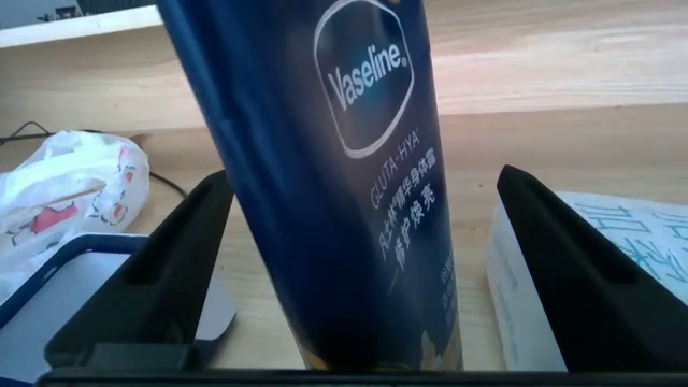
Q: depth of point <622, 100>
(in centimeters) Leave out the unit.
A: 38.7
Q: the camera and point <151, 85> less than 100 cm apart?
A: yep
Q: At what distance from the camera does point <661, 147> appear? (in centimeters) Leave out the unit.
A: 32.1
